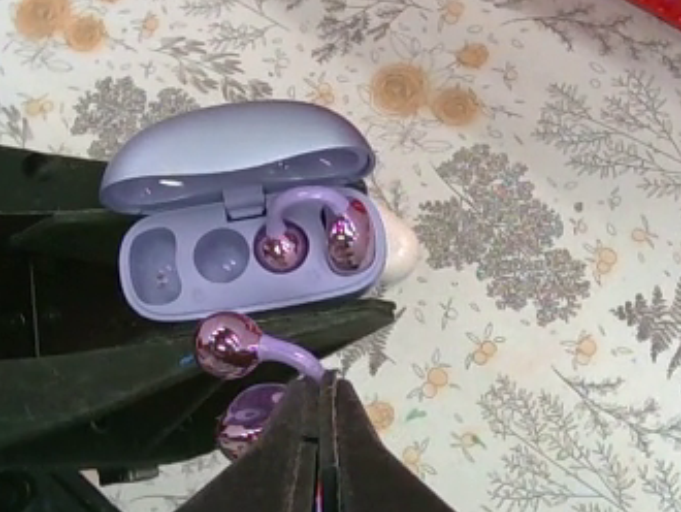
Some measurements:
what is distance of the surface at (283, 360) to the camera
around 151 mm
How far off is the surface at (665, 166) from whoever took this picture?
around 528 mm
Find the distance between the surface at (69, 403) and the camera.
around 180 mm
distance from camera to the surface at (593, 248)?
around 520 mm
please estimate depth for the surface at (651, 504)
around 477 mm
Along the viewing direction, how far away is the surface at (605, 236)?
around 521 mm
